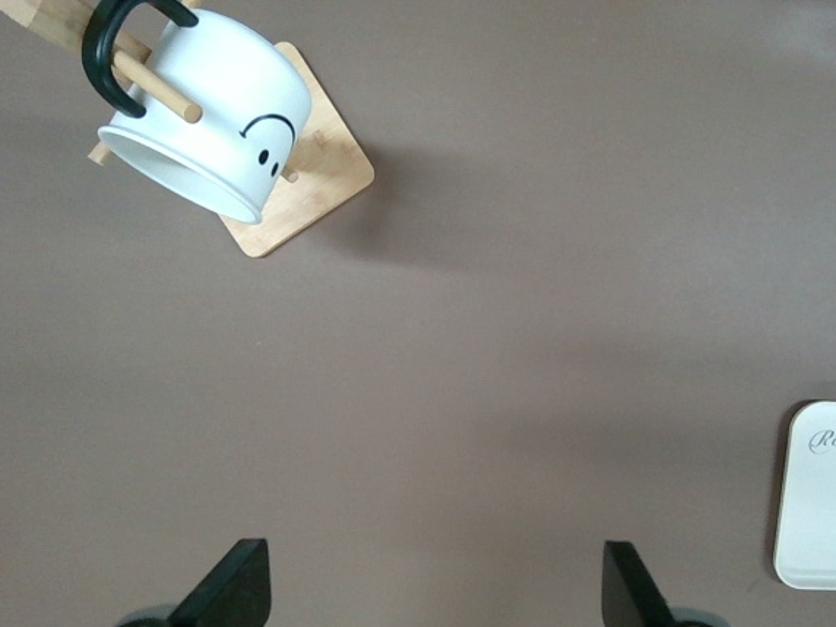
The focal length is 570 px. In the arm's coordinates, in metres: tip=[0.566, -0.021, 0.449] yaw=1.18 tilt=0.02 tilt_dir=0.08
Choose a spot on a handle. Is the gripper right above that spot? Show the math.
Handle: pixel (98, 32)
Spot straight below the gripper: (459, 369)
Error right in the image ≈ -0.161 m
Error up in the image ≈ 0.208 m
Image right, in the arm's axes = (cos(yaw), sin(yaw)) = (cos(1.18), sin(1.18)) = (0.381, 0.925)
Image up, in the arm's axes = (-sin(yaw), cos(yaw)) = (-0.925, 0.381)
Move = error right × image right + error up × image up = -0.161 × (0.381, 0.925) + 0.208 × (-0.925, 0.381) = (-0.254, -0.070) m
Target = tip + move = (0.566, -0.021) + (-0.254, -0.070) = (0.312, -0.091) m
Distance to move = √((-0.254)² + (-0.070)²) = 0.263 m
Lined up (within 0.02 m)? 0.263 ≥ 0.02, so no
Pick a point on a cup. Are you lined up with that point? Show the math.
Cup: pixel (222, 161)
Spot straight below the gripper: (459, 369)
Error right in the image ≈ -0.119 m
Error up in the image ≈ 0.154 m
Image right, in the arm's axes = (cos(yaw), sin(yaw)) = (cos(1.18), sin(1.18)) = (0.381, 0.925)
Image up, in the arm's axes = (-sin(yaw), cos(yaw)) = (-0.925, 0.381)
Move = error right × image right + error up × image up = -0.119 × (0.381, 0.925) + 0.154 × (-0.925, 0.381) = (-0.188, -0.051) m
Target = tip + move = (0.566, -0.021) + (-0.188, -0.051) = (0.378, -0.072) m
Distance to move = √((-0.188)² + (-0.051)²) = 0.195 m
Lined up (within 0.02 m)? 0.195 ≥ 0.02, so no
